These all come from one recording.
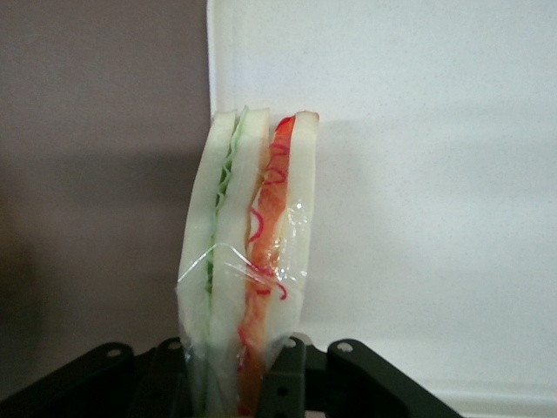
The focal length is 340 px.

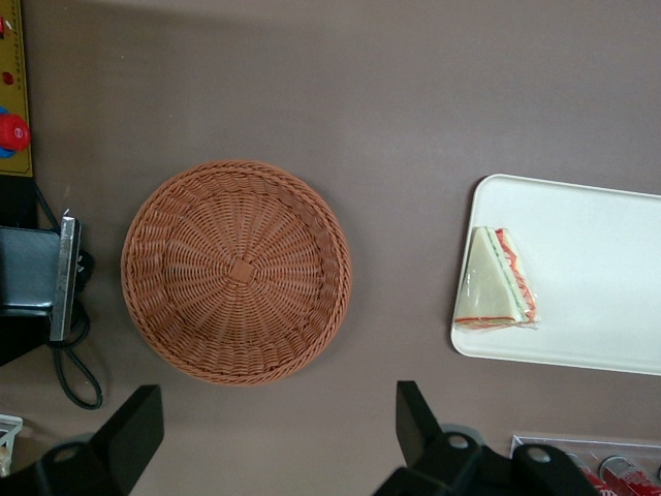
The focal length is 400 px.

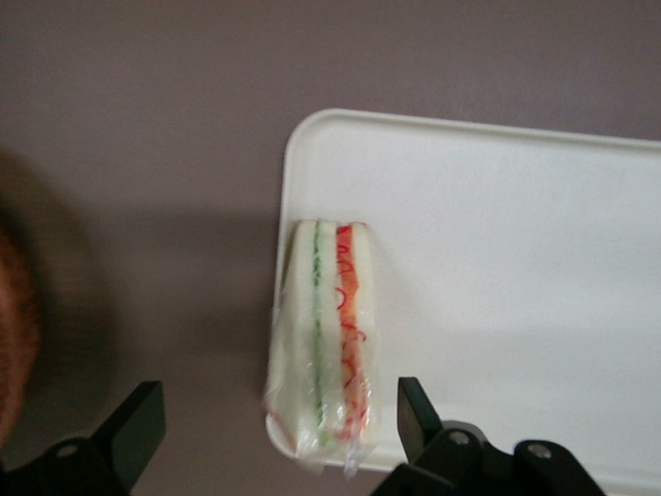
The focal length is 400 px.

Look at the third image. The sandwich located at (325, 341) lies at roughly 0.236 m from the camera.
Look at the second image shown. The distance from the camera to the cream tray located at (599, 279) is 0.589 m.
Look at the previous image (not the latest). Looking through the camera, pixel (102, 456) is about 0.105 m away.
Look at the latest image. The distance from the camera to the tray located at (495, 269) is 0.298 m.
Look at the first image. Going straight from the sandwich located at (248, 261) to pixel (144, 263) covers 0.124 m.
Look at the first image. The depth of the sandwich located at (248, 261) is 0.123 m.
